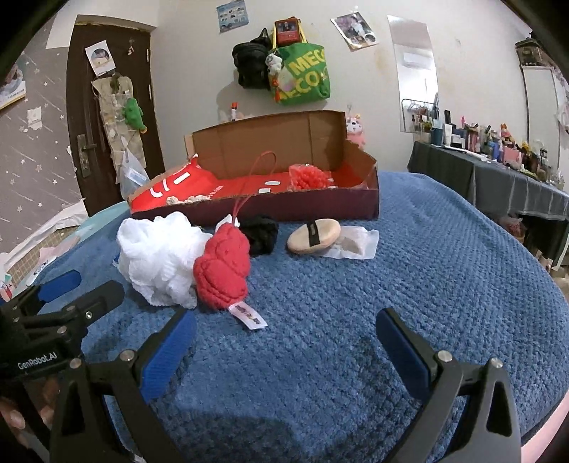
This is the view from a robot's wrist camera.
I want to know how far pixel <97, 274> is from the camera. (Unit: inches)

8.1 in from the camera.

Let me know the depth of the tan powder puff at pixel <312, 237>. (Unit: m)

0.197 m or so.

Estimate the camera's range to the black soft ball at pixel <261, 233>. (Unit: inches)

I'd say 8.0 in.

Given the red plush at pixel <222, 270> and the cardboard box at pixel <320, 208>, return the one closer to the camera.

It's the red plush.

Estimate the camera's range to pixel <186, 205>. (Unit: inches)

The depth is 9.9 in.

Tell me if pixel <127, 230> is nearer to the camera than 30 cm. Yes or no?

Yes.

